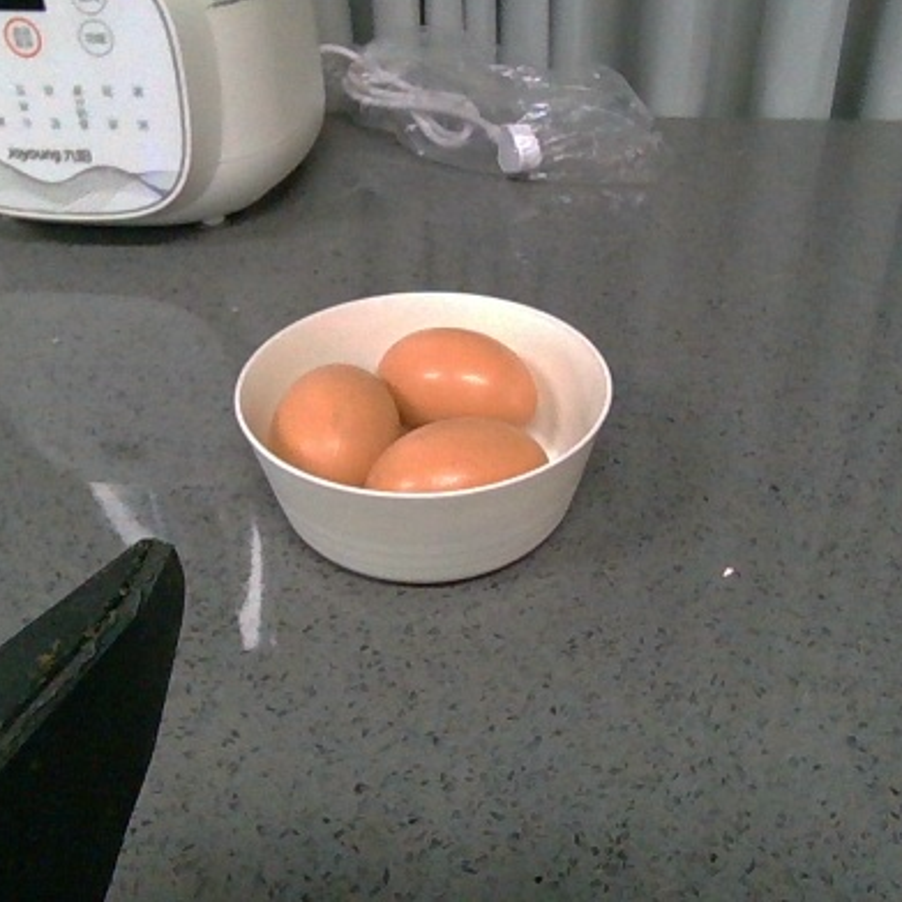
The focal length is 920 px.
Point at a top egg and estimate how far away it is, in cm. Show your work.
Pixel: (457, 374)
Endpoints: (379, 377), (533, 380)
Span in pixels = √((533 − 379)² + (380 − 377)²) = 154 px
Actual span ≈ 5.3 cm
Distance from the camera = focal length × actual span / span in pixels = 920 × 5.3 / 154 = 31.7 cm
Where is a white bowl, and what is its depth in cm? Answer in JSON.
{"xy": [421, 499], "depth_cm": 24.2}
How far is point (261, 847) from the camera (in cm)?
21.0
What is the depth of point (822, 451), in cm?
33.6
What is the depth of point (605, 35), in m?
0.70
